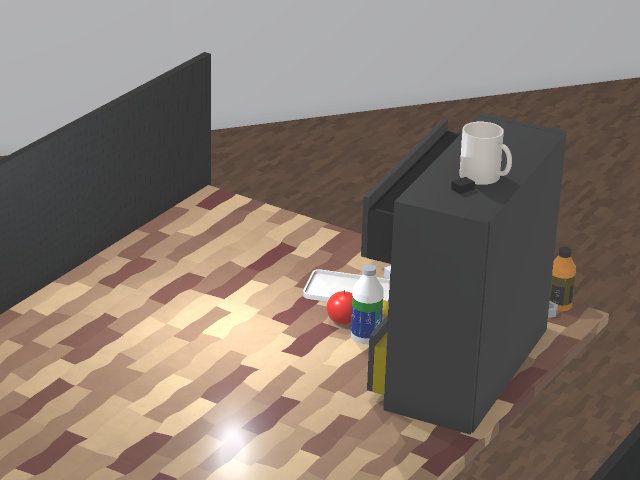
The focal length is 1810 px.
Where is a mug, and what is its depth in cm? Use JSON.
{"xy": [483, 153], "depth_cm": 361.7}
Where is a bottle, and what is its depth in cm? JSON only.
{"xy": [563, 279], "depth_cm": 415.0}
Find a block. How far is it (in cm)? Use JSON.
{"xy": [463, 185], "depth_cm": 360.4}
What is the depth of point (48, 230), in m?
4.175
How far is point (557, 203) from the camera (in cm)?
394.6
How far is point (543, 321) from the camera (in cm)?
407.0
